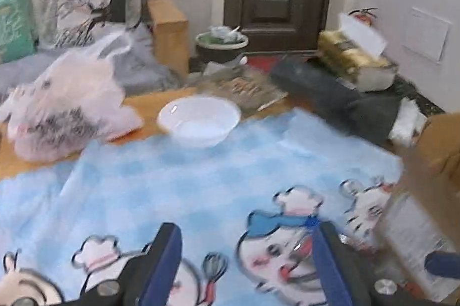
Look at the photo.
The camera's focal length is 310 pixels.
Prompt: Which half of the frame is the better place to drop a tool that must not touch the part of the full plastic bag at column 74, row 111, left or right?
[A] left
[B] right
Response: B

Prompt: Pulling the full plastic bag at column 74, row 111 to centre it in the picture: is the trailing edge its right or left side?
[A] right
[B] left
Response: B

